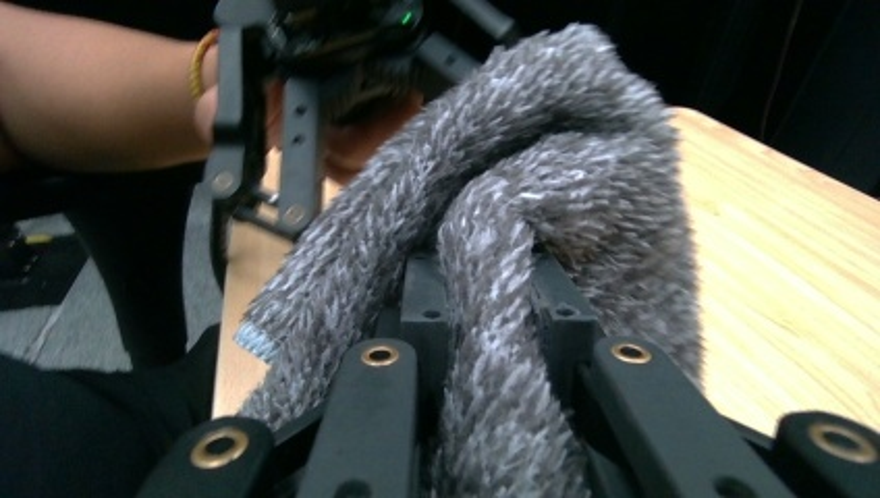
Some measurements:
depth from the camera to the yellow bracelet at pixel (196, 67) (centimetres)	23.9
